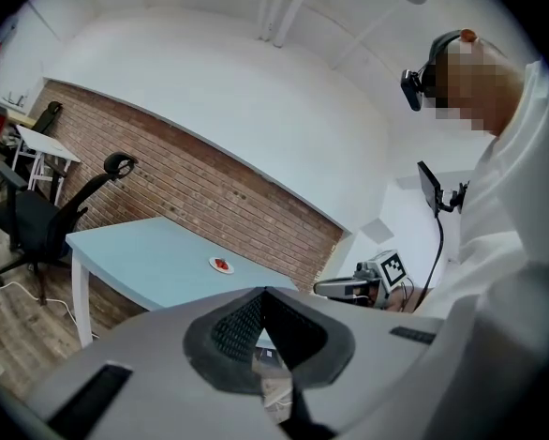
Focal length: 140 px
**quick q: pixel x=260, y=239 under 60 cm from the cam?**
no

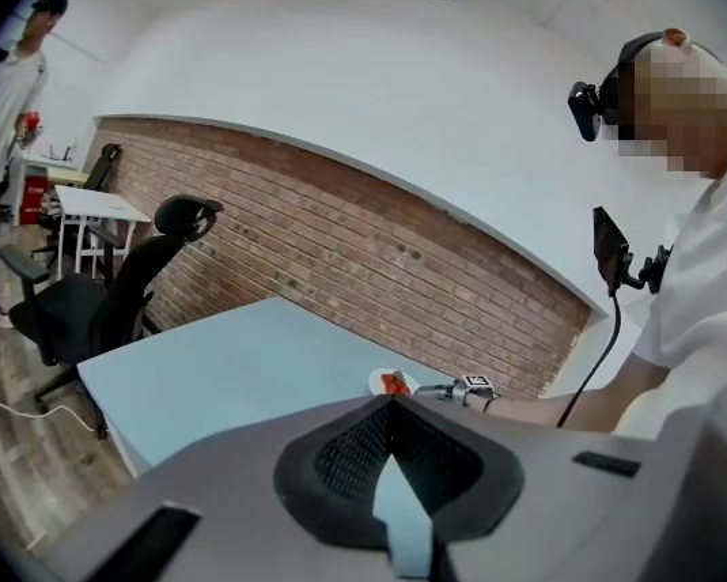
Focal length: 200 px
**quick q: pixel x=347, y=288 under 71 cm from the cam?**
no

